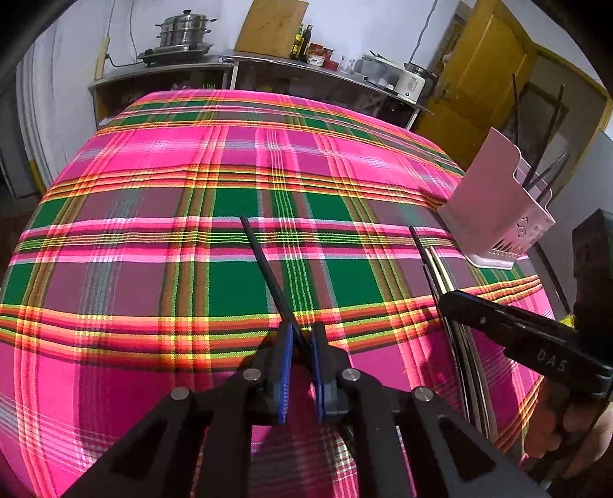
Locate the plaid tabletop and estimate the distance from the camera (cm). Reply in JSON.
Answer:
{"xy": [153, 229], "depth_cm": 14.0}

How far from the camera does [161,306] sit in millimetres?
115

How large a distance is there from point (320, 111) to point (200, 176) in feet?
1.051

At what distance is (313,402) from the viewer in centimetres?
11.0

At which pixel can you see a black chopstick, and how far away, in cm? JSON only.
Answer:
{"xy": [264, 264], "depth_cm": 15.1}

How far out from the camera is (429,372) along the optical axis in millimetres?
135

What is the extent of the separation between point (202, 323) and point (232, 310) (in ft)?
0.062

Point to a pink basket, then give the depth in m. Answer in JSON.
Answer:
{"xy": [494, 214], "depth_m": 0.186}

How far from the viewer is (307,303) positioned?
0.143m

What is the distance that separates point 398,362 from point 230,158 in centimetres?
22.7

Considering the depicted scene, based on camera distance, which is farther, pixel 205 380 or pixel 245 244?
pixel 245 244

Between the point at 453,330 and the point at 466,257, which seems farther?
the point at 466,257

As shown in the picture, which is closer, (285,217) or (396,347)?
(396,347)

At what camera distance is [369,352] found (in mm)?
135

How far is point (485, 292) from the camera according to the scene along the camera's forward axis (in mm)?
199

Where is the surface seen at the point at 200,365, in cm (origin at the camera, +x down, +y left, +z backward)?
(5.0, 5.3, -10.6)

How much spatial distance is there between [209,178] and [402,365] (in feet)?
0.685

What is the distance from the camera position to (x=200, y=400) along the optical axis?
0.219ft

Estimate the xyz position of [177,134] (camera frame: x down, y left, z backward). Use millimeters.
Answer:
(-160, 151, -218)

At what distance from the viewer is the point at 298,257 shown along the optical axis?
16.1cm
